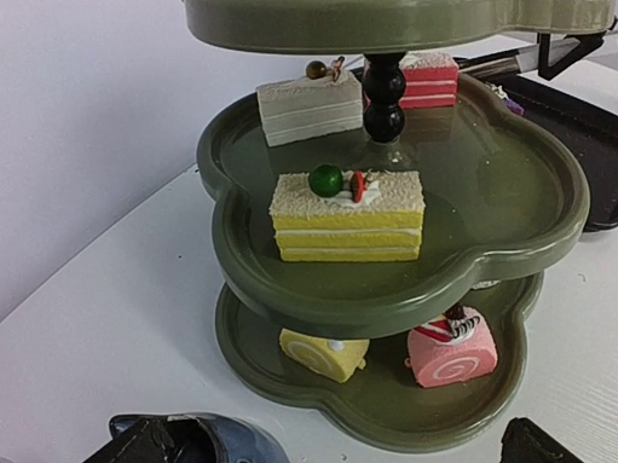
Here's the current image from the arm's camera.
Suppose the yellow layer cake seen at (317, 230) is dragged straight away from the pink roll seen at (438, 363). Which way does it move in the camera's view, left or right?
Left

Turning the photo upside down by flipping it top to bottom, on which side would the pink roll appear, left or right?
Right

